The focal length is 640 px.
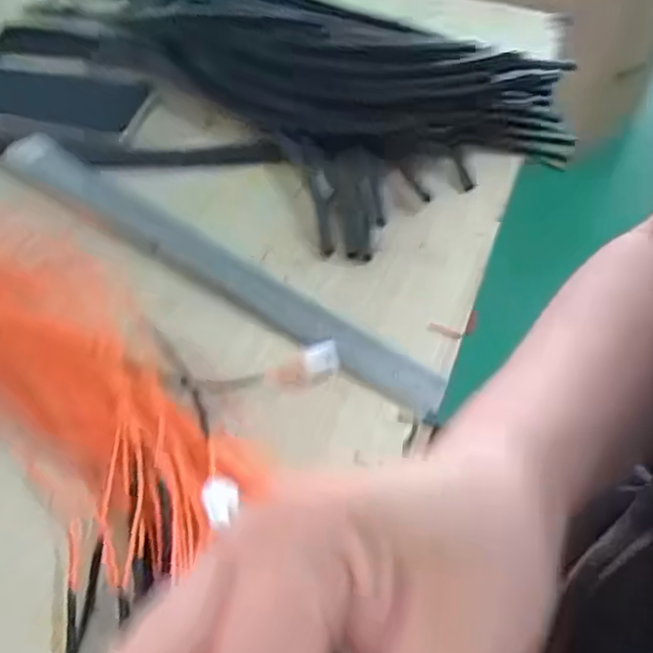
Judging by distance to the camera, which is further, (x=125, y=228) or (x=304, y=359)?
(x=125, y=228)

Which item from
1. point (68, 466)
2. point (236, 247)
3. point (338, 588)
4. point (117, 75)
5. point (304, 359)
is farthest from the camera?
point (117, 75)

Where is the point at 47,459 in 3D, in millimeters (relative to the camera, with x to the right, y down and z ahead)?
(-124, 59, 281)

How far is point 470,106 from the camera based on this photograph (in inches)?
16.74

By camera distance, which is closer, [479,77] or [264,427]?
[264,427]

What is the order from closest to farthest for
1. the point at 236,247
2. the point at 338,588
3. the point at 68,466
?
the point at 338,588
the point at 68,466
the point at 236,247

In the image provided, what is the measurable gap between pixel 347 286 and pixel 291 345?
5.4cm

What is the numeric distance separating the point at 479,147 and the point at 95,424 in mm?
310

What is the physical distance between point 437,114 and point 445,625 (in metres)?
0.36

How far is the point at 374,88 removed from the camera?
42.4 centimetres

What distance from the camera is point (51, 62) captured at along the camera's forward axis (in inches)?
19.63

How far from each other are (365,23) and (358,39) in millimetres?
20

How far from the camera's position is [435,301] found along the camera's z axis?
0.36 meters

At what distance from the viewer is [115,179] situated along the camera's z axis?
411mm

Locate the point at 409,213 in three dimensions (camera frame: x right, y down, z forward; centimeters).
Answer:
(5.2, -7.1, 39.8)

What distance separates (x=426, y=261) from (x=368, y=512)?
0.850 ft

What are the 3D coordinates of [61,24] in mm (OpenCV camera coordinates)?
(-228, -260, 546)

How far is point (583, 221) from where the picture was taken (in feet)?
6.57

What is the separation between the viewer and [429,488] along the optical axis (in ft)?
0.49

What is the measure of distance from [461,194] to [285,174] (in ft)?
0.38

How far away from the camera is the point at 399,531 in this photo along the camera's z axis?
135 mm

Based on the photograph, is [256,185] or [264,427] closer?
[264,427]

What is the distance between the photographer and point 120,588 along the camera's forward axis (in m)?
0.25
